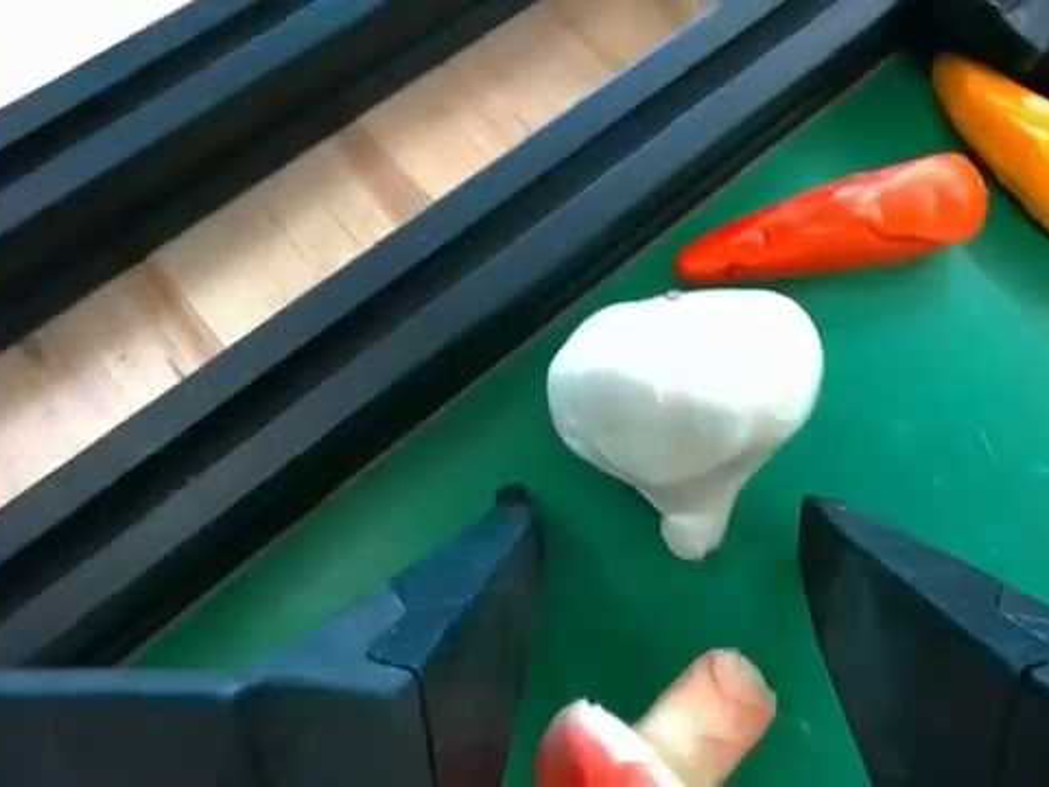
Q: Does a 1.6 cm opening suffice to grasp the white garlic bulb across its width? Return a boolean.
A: False
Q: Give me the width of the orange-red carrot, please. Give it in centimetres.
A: About 1.5 cm.
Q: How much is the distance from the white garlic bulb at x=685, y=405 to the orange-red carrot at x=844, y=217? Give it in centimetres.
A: About 5.0 cm.
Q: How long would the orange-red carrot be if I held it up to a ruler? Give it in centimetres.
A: About 5.6 cm.
